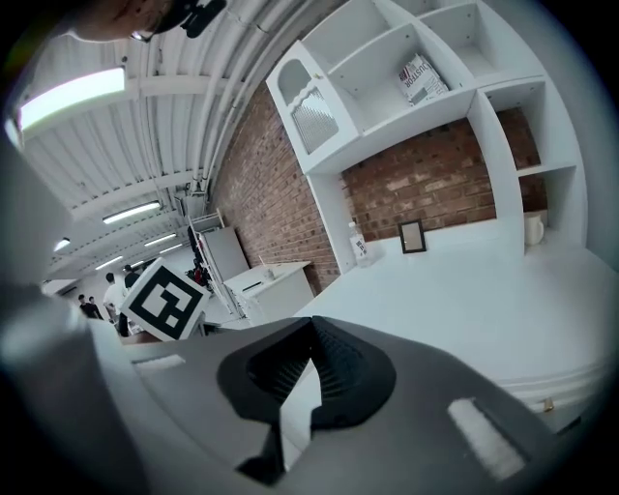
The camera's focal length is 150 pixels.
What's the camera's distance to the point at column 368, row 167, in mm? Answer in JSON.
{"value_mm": 716}
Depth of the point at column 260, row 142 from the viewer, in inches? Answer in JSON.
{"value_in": 47.7}
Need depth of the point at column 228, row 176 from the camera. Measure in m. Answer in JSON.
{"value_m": 1.952}
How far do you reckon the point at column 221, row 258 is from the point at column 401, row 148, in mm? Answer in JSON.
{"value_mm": 2510}
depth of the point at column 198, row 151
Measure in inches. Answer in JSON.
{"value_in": 56.9}
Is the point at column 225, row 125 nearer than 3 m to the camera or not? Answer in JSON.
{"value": true}
